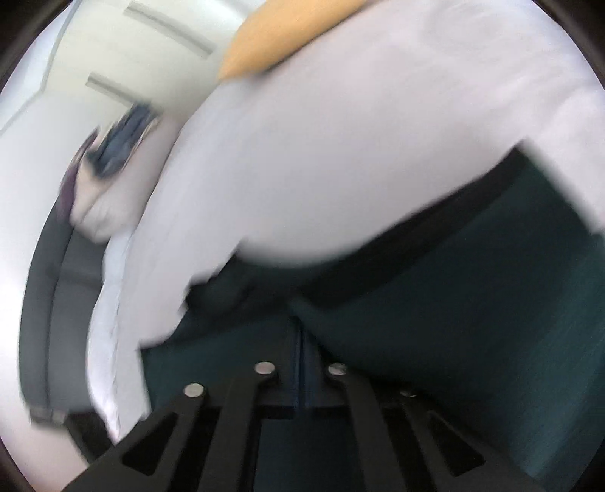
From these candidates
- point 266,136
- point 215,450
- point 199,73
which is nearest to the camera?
point 215,450

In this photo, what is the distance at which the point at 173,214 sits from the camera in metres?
0.418

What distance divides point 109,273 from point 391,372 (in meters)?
1.331

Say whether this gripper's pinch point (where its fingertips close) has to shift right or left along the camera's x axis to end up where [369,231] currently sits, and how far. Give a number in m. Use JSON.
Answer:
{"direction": "right", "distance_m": 0.035}

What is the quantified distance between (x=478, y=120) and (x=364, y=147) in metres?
0.082

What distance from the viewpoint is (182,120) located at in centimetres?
167.0

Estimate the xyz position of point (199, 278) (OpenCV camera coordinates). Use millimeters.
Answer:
(-113, 21, 237)

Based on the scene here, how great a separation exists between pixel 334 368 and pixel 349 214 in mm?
89

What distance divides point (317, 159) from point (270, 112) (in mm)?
159

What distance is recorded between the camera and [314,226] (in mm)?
150

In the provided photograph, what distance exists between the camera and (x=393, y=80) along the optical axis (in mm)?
141

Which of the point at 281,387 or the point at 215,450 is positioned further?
the point at 281,387

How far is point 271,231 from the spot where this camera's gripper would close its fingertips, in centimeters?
7.9

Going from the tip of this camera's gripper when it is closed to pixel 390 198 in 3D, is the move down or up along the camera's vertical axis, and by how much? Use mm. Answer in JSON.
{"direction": "up", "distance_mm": 70}

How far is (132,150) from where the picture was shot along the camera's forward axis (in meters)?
0.807

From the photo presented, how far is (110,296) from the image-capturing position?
32.91 inches

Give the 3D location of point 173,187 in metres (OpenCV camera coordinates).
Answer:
(-0.337, -0.187, 0.519)

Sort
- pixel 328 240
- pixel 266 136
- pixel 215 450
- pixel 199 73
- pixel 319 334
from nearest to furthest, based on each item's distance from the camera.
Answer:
pixel 215 450, pixel 319 334, pixel 328 240, pixel 266 136, pixel 199 73

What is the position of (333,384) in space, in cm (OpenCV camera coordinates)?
(1.1, 4.4, 7.2)

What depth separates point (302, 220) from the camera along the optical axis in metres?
0.158

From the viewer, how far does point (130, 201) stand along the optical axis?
2.708 ft

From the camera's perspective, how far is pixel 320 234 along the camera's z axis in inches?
5.67

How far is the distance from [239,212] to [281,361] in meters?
0.170

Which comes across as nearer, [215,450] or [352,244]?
[215,450]

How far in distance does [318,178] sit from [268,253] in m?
0.066

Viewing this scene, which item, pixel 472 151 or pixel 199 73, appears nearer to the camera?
pixel 472 151

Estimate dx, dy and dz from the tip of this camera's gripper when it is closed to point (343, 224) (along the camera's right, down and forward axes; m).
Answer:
(0.023, -0.057, 0.006)
